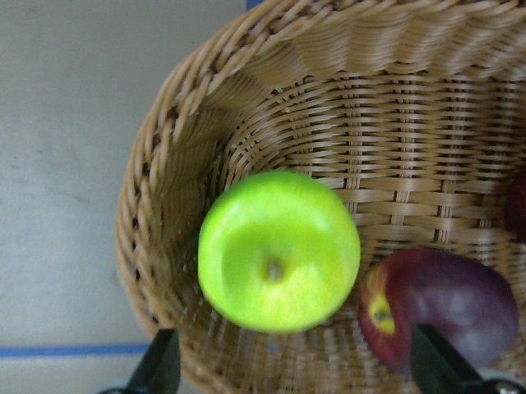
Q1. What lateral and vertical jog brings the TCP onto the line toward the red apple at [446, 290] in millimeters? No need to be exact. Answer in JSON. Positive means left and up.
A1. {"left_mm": -87, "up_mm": 1}

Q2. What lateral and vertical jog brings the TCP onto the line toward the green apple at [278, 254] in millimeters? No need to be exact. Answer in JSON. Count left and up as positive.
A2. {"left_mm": 5, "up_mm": 27}

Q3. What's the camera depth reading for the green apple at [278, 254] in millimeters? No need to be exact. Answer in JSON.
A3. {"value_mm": 184}

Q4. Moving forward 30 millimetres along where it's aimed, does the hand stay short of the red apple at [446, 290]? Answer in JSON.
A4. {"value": true}

